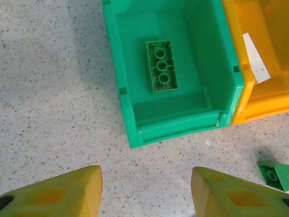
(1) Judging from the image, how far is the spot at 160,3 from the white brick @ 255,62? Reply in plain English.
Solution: Somewhere around 13.8 centimeters.
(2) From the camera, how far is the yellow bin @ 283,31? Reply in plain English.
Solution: The yellow bin @ 283,31 sits about 26.4 centimeters away.
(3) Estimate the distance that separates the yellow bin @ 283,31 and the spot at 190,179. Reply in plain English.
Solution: About 23.1 centimeters apart.
